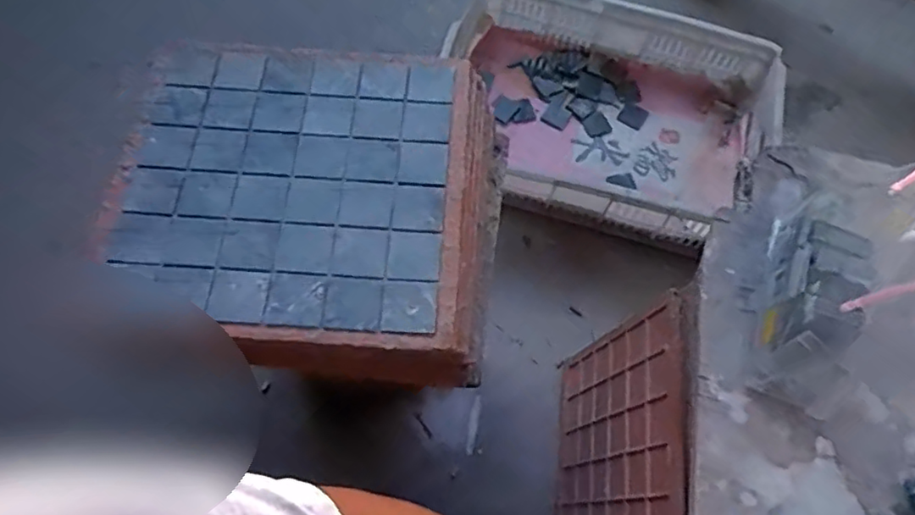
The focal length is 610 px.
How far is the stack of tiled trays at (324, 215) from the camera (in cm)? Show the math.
Endpoints: (95, 223), (498, 220)
Physical size ≈ 43.1 cm
Apparent size = √((498 − 95)² + (223 − 220)²) = 403 px
Distance = focal length × physical size ÷ apparent size = 610 × 43.1 ÷ 403 = 65.2 cm
